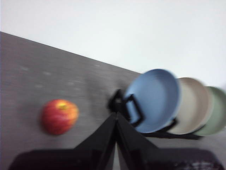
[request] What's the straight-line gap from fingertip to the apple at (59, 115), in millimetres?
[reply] ~262 mm
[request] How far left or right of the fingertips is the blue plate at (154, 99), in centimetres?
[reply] right: 12.0 cm
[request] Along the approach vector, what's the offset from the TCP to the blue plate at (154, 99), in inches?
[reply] ~14.0 in
